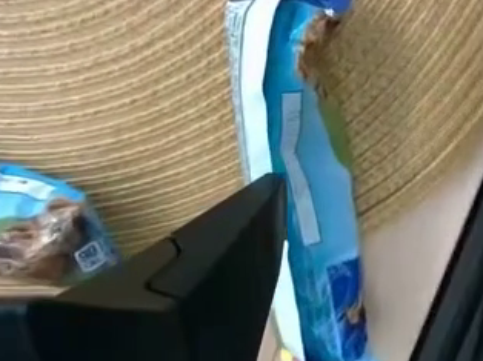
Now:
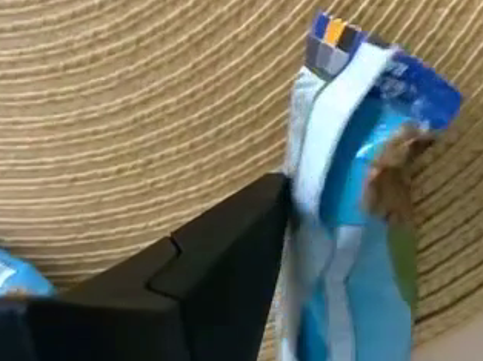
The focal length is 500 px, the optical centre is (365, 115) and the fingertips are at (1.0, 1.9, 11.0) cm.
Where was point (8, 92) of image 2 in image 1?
[37, 45]
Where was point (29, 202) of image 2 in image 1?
[62, 134]
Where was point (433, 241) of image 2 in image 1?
[364, 150]
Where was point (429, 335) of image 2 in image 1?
[370, 227]
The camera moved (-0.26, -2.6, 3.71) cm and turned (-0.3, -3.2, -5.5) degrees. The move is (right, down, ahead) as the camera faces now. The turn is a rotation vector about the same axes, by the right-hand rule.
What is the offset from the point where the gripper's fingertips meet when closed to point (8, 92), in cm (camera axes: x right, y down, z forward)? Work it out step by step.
Same point in image 1: (37, 45)
Lens distortion: small
With the camera's turn undone = (37, 45) rotated by (0.3, 3.2, 5.5) degrees = (83, 16)
Shift in y = 16 - 92 = -76 px
Pixels from centre = 16 - 115 = -99 px
Depth = (focal length · move down - pixels from centre · move ahead) / shift = (500 · (-2.6) - (-99) · 3.71) / (-76) = (-1300 - (-367.29)) / (-76) = -932.71 / (-76) = 12.3 cm
Right of the camera = (x - centre x) · depth / focal length = (8 - 365) · 12.3 / 500 = -8.8 cm
Down from the camera = (y - centre y) · depth / focal length = (92 - 115) · 12.3 / 500 = -0.6 cm
Offset = (right, down, depth) - fingertips = (-8.8, -0.6, 12.3) - (1.0, 1.9, 11.0) = (-9.8, -2.5, 1.3) cm
Between the fingers? no
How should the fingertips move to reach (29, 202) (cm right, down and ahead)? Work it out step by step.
Same point in image 1: (62, 134)
Lens distortion: small
With the camera's turn undone = (62, 134) rotated by (0.3, 3.2, 5.5) degrees = (99, 104)
Shift in y = 104 - 202 = -98 px
Pixels from centre = 104 - 115 = -11 px
Depth = (focal length · move down - pixels from centre · move ahead) / shift = (500 · (-2.6) - (-11) · 3.71) / (-98) = (-1300 - (-40.81)) / (-98) = -1259.19 / (-98) = 12.8 cm
Right of the camera = (x - centre x) · depth / focal length = (29 - 365) · 12.8 / 500 = -8.6 cm
Down from the camera = (y - centre y) · depth / focal length = (202 - 115) · 12.8 / 500 = 2.2 cm
Offset = (right, down, depth) - fingertips = (-8.6, 2.2, 12.8) - (1.0, 1.9, 11.0) = (-9.6, 0.3, 1.8) cm
Between the fingers? no
